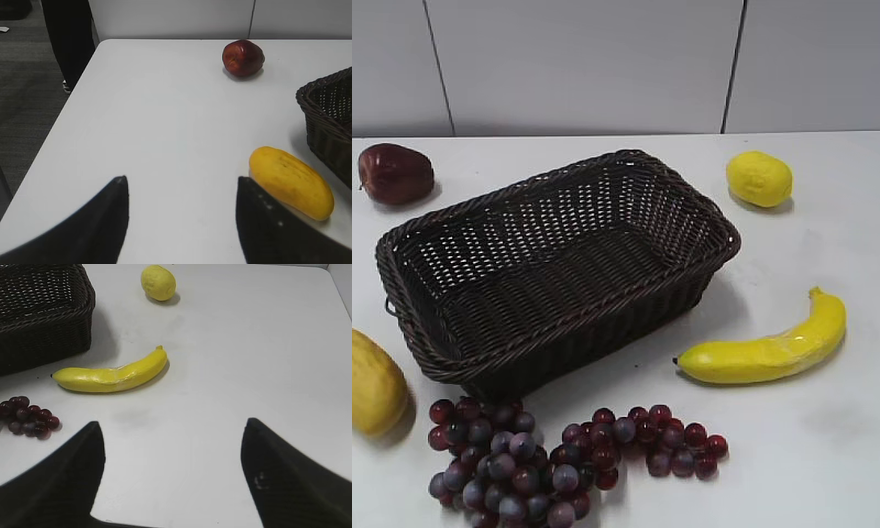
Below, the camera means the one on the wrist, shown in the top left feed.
Robot, how far forward along the gripper's pointing direction is the dark woven wicker basket seen at (330,117) from your fingertips? Report lengths in millimetres.
About 234mm
so is the dark woven wicker basket seen at (330,117) left of the tool tip or what
True or false?
False
